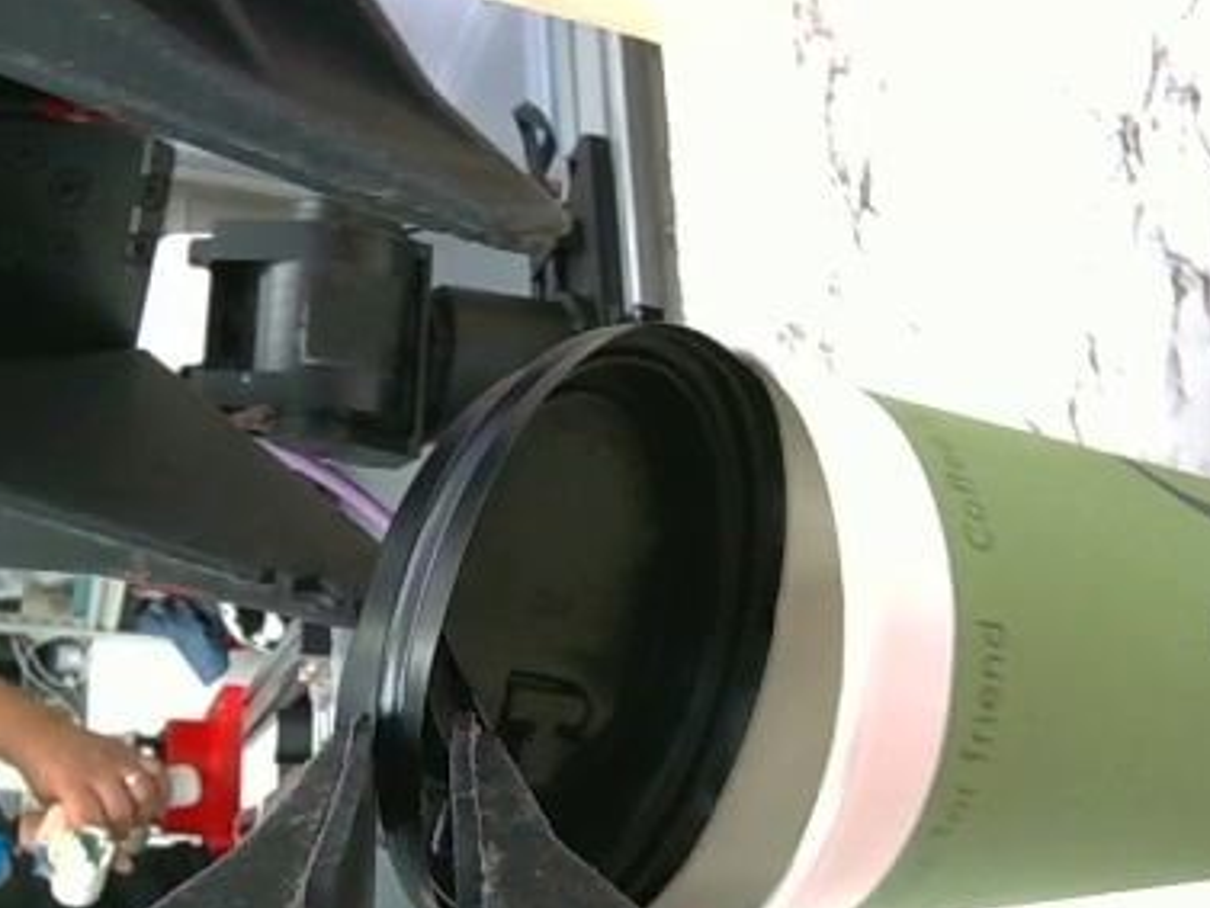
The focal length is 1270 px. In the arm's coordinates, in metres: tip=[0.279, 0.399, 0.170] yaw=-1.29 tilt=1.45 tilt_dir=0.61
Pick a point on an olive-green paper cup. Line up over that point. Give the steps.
Olive-green paper cup: pixel (1102, 665)
Spot straight below the gripper: (692, 775)
Gap right in the image ≈ 0.027 m
Gap up in the image ≈ 0.011 m
Image right, in the arm's axes = (cos(yaw), sin(yaw)) = (cos(-1.29), sin(-1.29)) = (0.277, -0.961)
Image up, in the arm's axes = (-sin(yaw), cos(yaw)) = (0.961, 0.277)
Move = gap right · image right + gap up · image up = 0.027 · (0.277, -0.961) + 0.011 · (0.961, 0.277) = (0.018, -0.023) m
Goal = tip + move = (0.279, 0.399) + (0.018, -0.023) = (0.297, 0.376) m
Length of the move = √(0.018² + (-0.023)²) = 0.029 m
Lined up before moving (within 0.02 m)? 0.029 ≥ 0.02, so no
